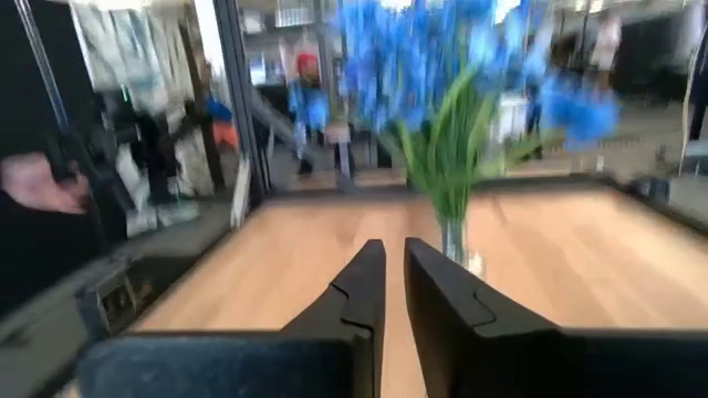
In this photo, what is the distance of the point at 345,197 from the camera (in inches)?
29.94

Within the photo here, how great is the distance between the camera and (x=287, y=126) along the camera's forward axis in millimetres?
816

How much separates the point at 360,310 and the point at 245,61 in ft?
2.492

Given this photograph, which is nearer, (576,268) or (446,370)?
(446,370)

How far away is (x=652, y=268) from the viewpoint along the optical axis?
0.432 metres

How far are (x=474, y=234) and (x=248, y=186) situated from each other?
18.27 inches

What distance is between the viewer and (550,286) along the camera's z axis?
412 millimetres

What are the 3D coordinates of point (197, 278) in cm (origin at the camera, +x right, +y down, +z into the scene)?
(-21.2, 10.9, 49.0)

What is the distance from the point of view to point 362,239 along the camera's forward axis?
568 millimetres

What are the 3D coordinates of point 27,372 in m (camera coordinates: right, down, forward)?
(-0.313, 0.167, 0.344)

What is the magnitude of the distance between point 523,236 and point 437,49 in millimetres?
386

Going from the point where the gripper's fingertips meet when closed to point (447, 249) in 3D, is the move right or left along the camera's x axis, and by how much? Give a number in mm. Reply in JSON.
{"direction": "right", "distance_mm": 73}

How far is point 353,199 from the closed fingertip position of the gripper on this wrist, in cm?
64.0

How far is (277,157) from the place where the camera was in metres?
0.829

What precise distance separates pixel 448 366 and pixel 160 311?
1.448ft

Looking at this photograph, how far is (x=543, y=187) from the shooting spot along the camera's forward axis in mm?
730

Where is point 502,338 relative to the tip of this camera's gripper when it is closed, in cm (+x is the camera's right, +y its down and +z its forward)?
(1.2, 0.3, -5.5)

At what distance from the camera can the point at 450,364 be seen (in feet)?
0.229

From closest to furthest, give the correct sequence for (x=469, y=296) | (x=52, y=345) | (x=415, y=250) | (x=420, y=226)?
(x=469, y=296)
(x=415, y=250)
(x=52, y=345)
(x=420, y=226)

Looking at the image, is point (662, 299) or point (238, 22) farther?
point (238, 22)

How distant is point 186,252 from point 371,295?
57.2 cm

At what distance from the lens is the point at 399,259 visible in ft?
1.628

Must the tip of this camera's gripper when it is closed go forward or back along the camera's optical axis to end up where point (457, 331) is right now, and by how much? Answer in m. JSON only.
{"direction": "back", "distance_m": 0.044}

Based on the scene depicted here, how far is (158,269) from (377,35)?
18.12 inches

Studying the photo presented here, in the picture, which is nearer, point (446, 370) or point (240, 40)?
point (446, 370)

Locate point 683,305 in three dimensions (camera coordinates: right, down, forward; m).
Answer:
(0.341, 0.111, 0.367)

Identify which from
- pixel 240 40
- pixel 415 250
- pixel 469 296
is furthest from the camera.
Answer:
pixel 240 40
